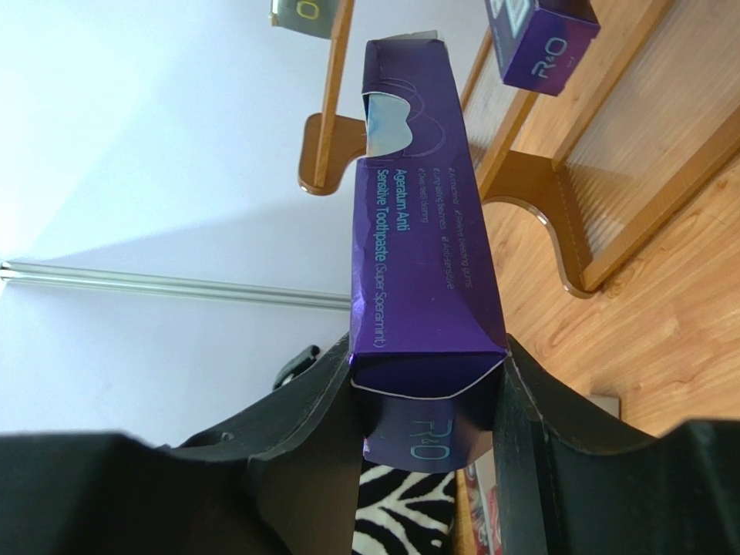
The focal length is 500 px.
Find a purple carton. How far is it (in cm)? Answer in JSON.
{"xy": [425, 321], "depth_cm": 11.7}
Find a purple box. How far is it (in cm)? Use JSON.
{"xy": [546, 29], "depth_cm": 25.9}
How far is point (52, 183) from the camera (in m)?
0.842
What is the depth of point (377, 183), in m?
0.152
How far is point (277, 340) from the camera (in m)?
1.141
